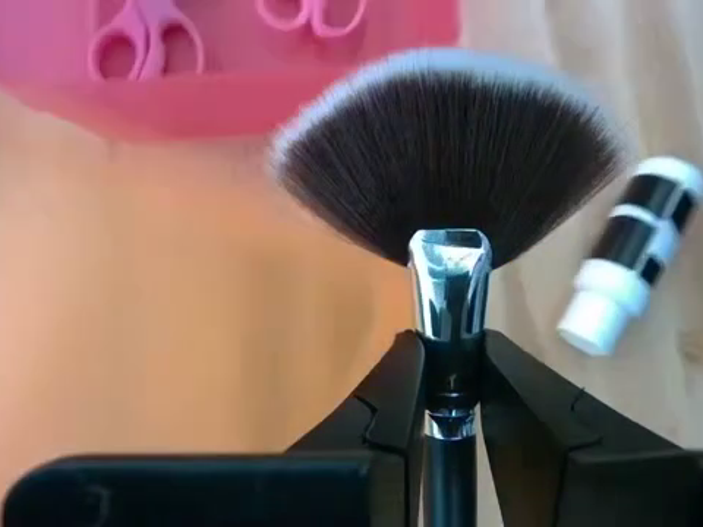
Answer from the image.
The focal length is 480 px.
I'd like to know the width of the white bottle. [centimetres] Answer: 3.4
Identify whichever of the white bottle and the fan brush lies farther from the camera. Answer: white bottle
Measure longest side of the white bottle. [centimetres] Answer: 10.2
